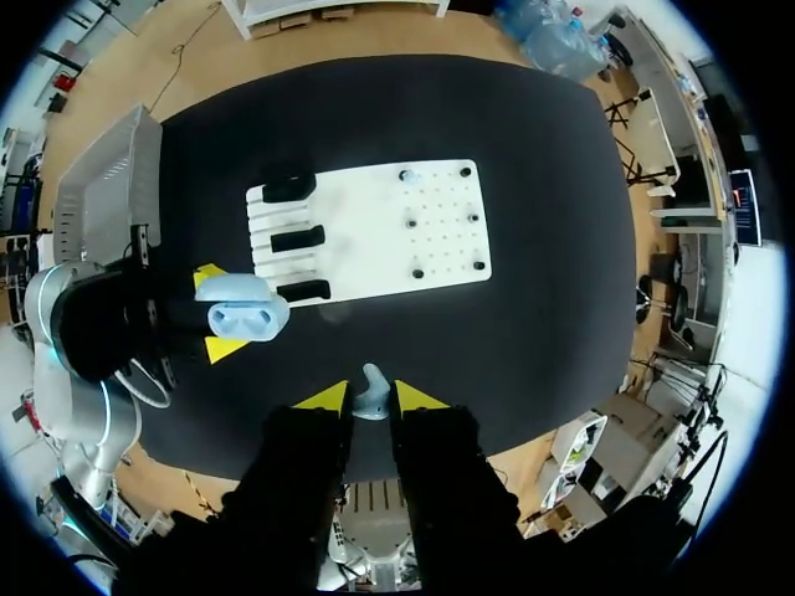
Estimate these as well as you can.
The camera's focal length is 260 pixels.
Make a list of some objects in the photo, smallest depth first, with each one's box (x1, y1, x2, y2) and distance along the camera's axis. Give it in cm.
1. black handle: [271, 225, 325, 253]; 27.4 cm
2. white pegboard: [246, 160, 492, 307]; 30.5 cm

